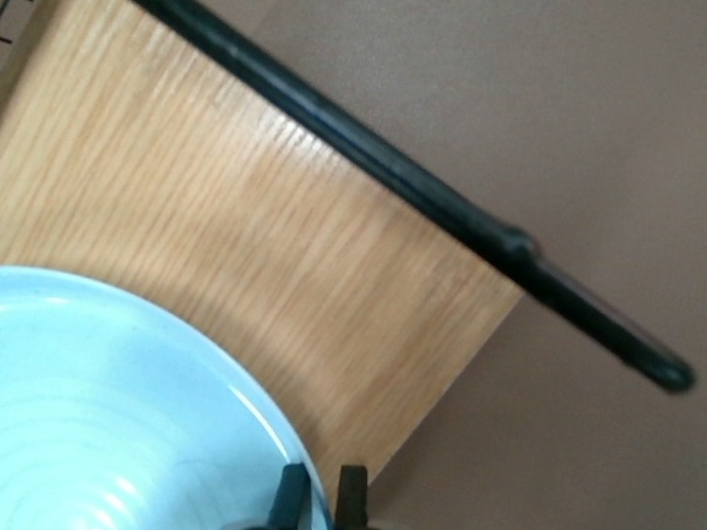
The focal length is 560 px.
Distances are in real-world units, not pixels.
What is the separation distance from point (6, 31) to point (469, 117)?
0.26 meters

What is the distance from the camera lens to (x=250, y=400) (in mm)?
160

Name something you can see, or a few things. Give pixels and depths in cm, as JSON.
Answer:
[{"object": "plate", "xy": [45, 426], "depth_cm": 16.4}]

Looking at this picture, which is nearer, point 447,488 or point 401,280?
point 401,280

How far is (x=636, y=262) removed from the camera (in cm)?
31.1

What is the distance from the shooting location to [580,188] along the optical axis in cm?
30.7

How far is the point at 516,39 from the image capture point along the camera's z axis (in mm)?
299

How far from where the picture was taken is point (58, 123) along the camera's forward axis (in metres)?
0.16

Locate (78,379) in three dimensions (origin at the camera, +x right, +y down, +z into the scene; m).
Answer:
(-0.079, 0.033, 0.161)

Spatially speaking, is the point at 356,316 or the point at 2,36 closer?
the point at 356,316

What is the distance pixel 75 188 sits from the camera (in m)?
0.16

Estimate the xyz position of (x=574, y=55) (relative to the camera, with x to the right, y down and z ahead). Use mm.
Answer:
(117, -110, 297)

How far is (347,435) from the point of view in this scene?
0.560ft

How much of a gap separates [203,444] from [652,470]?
11.41 inches

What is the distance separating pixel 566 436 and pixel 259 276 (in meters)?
0.25

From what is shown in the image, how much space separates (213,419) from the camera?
16.2 cm

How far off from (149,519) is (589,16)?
0.30 m
